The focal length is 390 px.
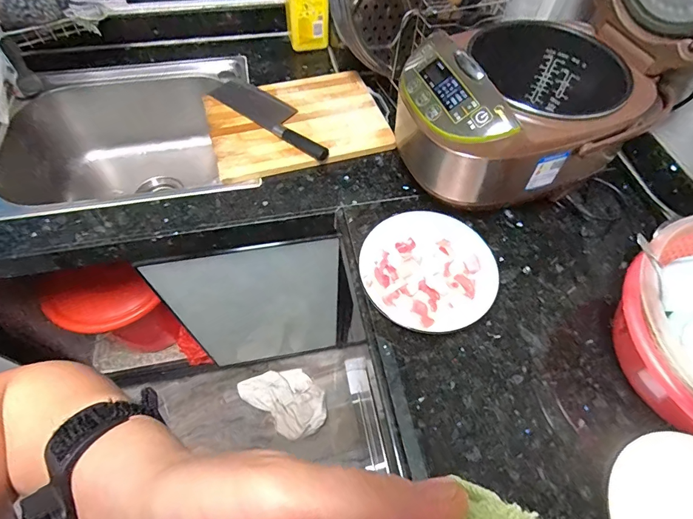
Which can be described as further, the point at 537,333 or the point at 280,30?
the point at 280,30

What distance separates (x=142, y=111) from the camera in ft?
2.82

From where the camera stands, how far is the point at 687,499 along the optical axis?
0.39m

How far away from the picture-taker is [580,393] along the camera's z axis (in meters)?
0.50

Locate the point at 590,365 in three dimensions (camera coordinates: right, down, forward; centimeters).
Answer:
(32.9, 14.4, 52.1)

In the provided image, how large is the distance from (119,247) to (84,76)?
446mm

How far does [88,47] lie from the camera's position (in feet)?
2.61

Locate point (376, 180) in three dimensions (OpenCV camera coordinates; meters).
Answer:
(0.054, -0.141, 0.688)

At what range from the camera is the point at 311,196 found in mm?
663

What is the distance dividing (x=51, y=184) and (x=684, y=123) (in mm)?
1271

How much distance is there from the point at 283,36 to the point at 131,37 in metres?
0.33

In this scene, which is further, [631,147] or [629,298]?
[631,147]

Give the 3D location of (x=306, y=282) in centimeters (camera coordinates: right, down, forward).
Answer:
(-8.8, 5.1, 84.1)

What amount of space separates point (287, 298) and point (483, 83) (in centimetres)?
58.2

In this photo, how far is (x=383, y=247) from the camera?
0.58 meters

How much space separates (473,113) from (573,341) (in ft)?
1.12

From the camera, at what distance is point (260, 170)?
67.4 cm

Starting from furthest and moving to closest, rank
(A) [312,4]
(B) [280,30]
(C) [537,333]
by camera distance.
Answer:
(B) [280,30] → (A) [312,4] → (C) [537,333]

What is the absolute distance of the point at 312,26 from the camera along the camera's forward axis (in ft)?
2.76

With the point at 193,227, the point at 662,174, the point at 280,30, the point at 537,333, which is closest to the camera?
the point at 537,333

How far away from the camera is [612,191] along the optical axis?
686 mm

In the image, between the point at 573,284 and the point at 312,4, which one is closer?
the point at 573,284

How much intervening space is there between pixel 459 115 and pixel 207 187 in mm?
423
